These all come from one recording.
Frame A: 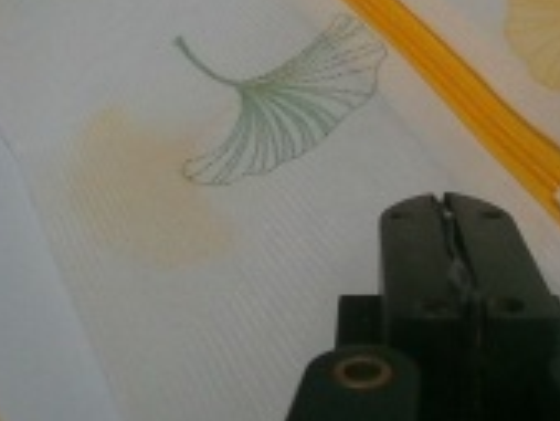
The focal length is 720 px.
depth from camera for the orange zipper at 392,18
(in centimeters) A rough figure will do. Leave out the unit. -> 17
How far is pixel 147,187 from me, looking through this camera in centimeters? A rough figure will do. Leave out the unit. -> 17
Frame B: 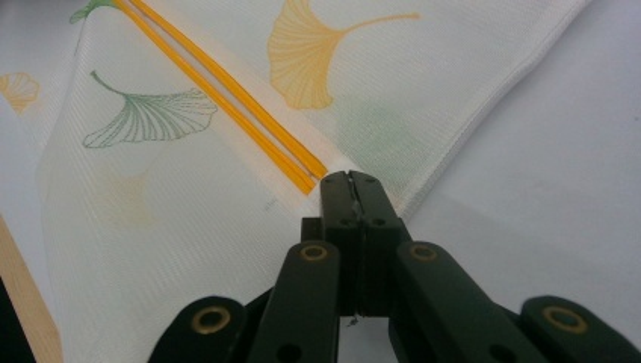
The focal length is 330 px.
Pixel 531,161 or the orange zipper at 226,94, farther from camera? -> orange zipper at 226,94
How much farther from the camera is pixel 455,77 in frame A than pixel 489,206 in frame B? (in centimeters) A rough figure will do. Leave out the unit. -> 5
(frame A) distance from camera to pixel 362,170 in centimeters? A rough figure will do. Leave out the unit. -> 15
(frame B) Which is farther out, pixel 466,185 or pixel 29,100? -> pixel 29,100
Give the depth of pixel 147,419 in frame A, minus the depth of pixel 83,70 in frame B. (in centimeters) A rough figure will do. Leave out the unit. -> -4
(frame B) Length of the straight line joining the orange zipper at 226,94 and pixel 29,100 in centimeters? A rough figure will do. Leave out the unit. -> 14
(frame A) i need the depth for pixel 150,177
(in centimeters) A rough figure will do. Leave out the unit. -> 17
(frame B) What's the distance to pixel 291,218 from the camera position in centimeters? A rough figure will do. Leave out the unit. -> 10
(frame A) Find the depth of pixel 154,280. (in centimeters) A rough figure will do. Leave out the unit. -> 16
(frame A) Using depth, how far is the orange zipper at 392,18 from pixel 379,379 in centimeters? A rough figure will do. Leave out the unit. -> 12
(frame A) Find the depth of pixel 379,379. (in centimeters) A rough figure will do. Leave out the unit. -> 7
